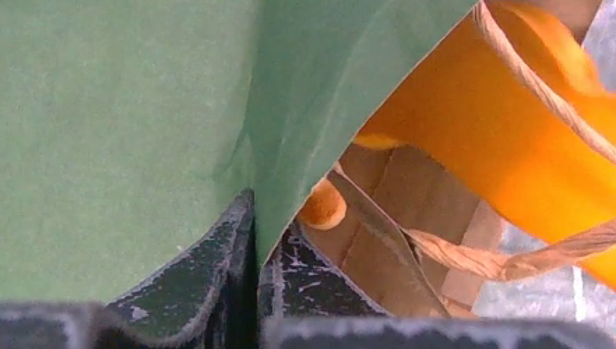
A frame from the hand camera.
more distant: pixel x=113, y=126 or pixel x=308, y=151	Pixel x=113, y=126.
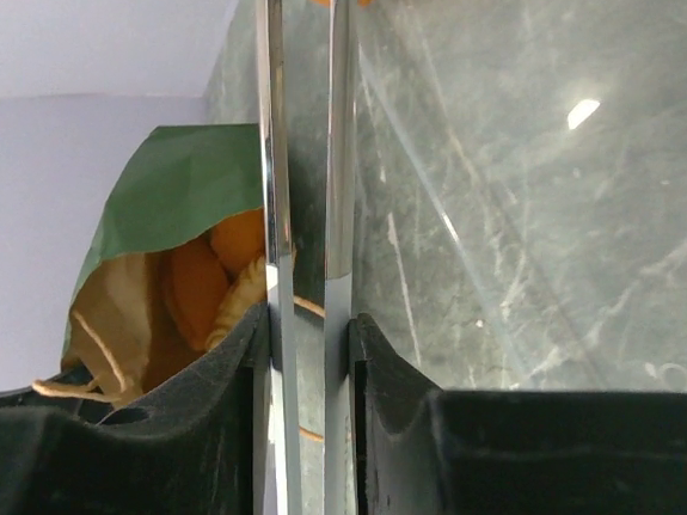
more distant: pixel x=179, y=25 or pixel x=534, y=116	Pixel x=179, y=25.
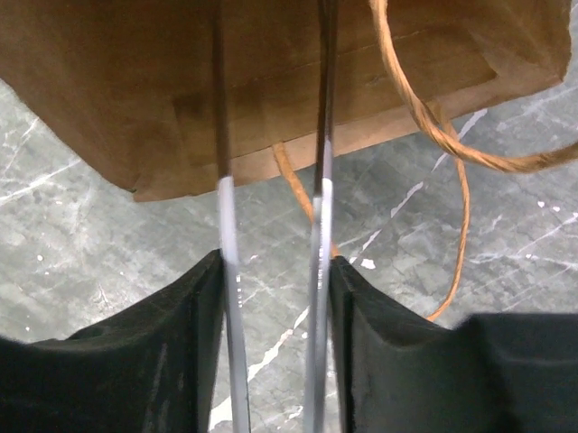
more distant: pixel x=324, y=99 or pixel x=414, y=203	Pixel x=414, y=203.
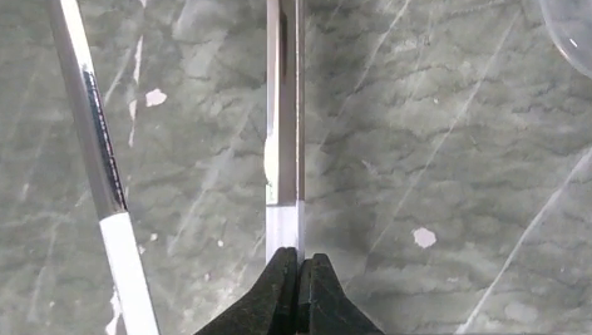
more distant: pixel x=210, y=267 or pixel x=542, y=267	Pixel x=210, y=267.
